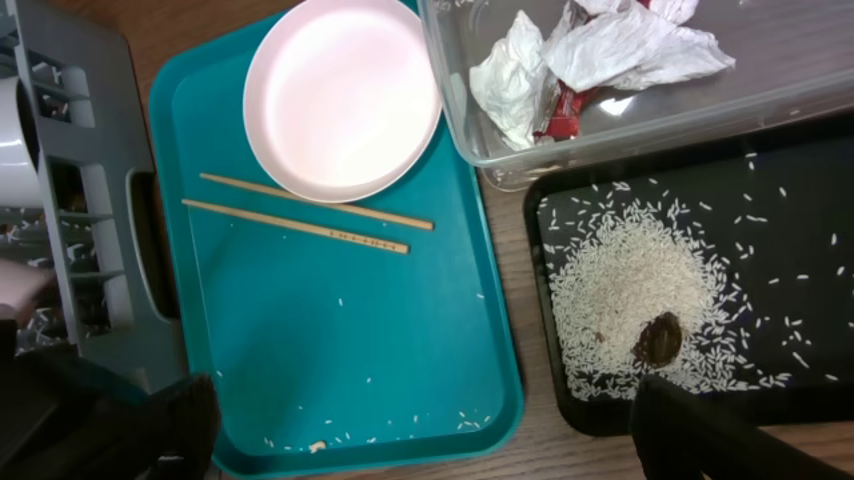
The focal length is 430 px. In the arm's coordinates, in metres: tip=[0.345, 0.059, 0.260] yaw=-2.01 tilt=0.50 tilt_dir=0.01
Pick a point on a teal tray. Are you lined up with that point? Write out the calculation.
Teal tray: pixel (348, 334)
Going straight down, the gripper lands at: (498, 290)
Error right in the image ~ -0.133 m
Error up in the image ~ -0.045 m
Image right, in the arm's axes = (cos(yaw), sin(yaw)) = (cos(-2.01), sin(-2.01)) = (-0.425, -0.905)
Image up, in the arm's axes = (-sin(yaw), cos(yaw)) = (0.905, -0.425)
Move = error right * image right + error up * image up = -0.133 * (-0.425, -0.905) + (-0.045) * (0.905, -0.425) = (0.016, 0.139) m
Target = tip + move = (0.345, 0.059) + (0.016, 0.139) = (0.361, 0.198) m
Distance to move = sqrt(0.016**2 + 0.139**2) = 0.140 m
Lined up (within 0.02 m)? 0.140 >= 0.02, so no
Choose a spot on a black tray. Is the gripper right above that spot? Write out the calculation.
Black tray: pixel (805, 151)
Going straight down, the gripper lands at: (498, 290)
Error right in the image ~ 0.211 m
Error up in the image ~ 0.103 m
Image right, in the arm's axes = (cos(yaw), sin(yaw)) = (cos(-2.01), sin(-2.01)) = (-0.425, -0.905)
Image up, in the arm's axes = (-sin(yaw), cos(yaw)) = (0.905, -0.425)
Move = error right * image right + error up * image up = 0.211 * (-0.425, -0.905) + 0.103 * (0.905, -0.425) = (0.004, -0.235) m
Target = tip + move = (0.345, 0.059) + (0.004, -0.235) = (0.349, -0.176) m
Distance to move = sqrt(0.004**2 + (-0.235)**2) = 0.235 m
Lined up (within 0.02 m)? 0.235 >= 0.02, so no
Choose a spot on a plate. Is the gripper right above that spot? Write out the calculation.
Plate: pixel (342, 106)
Going straight down, the gripper lands at: (498, 290)
Error right in the image ~ -0.142 m
Error up in the image ~ 0.161 m
Image right, in the arm's axes = (cos(yaw), sin(yaw)) = (cos(-2.01), sin(-2.01)) = (-0.425, -0.905)
Image up, in the arm's axes = (-sin(yaw), cos(yaw)) = (0.905, -0.425)
Move = error right * image right + error up * image up = -0.142 * (-0.425, -0.905) + 0.161 * (0.905, -0.425) = (0.206, 0.060) m
Target = tip + move = (0.345, 0.059) + (0.206, 0.060) = (0.551, 0.119) m
Distance to move = sqrt(0.206**2 + 0.060**2) = 0.215 m
Lined up (within 0.02 m)? 0.215 >= 0.02, so no
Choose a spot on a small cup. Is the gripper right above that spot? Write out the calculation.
Small cup: pixel (22, 124)
Going straight down, the gripper lands at: (498, 290)
Error right in the image ~ -0.371 m
Error up in the image ~ 0.129 m
Image right, in the arm's axes = (cos(yaw), sin(yaw)) = (cos(-2.01), sin(-2.01)) = (-0.425, -0.905)
Image up, in the arm's axes = (-sin(yaw), cos(yaw)) = (0.905, -0.425)
Move = error right * image right + error up * image up = -0.371 * (-0.425, -0.905) + 0.129 * (0.905, -0.425) = (0.274, 0.281) m
Target = tip + move = (0.345, 0.059) + (0.274, 0.281) = (0.619, 0.340) m
Distance to move = sqrt(0.274**2 + 0.281**2) = 0.392 m
Lined up (within 0.02 m)? 0.392 >= 0.02, so no
